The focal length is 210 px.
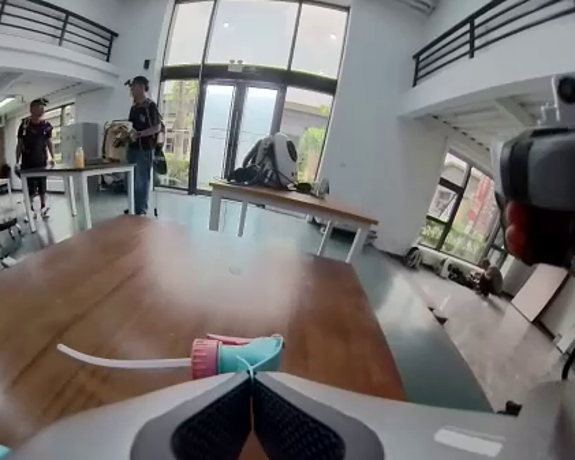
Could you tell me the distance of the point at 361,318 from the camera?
297 mm

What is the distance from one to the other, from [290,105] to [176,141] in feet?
7.649

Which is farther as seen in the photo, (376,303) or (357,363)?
(376,303)

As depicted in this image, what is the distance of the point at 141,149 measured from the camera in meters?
2.058

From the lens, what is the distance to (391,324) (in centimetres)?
173.4

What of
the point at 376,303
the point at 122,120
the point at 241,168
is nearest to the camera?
the point at 241,168

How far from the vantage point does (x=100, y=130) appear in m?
3.287

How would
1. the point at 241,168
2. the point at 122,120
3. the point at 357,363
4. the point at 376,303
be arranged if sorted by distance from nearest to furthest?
the point at 357,363 < the point at 241,168 < the point at 376,303 < the point at 122,120

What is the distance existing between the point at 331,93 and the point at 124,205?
4.082 metres

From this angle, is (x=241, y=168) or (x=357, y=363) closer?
(x=357, y=363)

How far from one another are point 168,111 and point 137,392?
4.944 metres

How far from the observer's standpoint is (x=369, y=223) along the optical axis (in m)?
1.199

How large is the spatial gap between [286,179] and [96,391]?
154.8cm

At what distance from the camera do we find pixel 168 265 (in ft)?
0.971

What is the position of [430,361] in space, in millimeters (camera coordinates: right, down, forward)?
(1247, 1012, 1367)

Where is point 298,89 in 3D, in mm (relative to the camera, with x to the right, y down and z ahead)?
(266, -2591, 3597)

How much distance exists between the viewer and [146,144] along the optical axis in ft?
6.787

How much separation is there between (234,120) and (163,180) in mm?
1983

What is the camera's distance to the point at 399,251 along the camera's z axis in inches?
164.14

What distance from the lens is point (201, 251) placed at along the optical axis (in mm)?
371

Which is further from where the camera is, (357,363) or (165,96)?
(165,96)

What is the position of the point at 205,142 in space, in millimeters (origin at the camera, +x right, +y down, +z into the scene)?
(-1573, -1810, 3897)

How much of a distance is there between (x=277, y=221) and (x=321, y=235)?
770 millimetres
